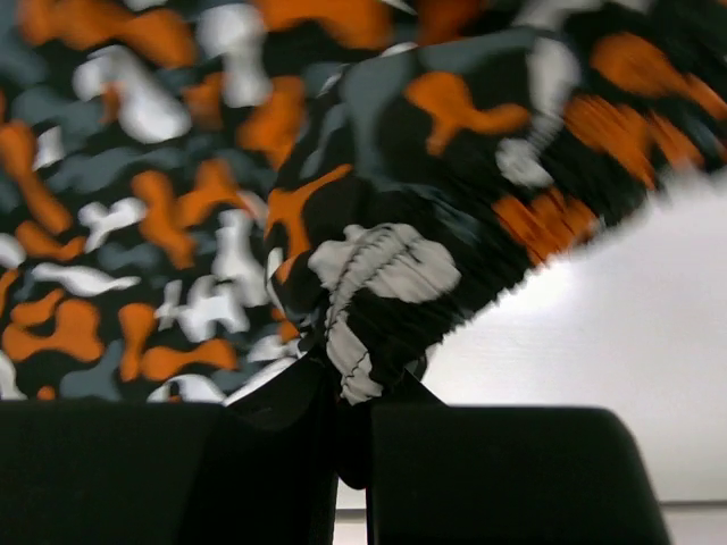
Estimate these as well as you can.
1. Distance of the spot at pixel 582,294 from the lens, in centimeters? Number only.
32.3
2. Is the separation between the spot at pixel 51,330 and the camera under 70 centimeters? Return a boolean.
True
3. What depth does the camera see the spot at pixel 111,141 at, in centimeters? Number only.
25.8
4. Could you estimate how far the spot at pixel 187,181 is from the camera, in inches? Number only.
10.3
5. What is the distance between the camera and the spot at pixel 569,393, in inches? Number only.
14.5
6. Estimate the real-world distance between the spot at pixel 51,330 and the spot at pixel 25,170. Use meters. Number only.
0.109
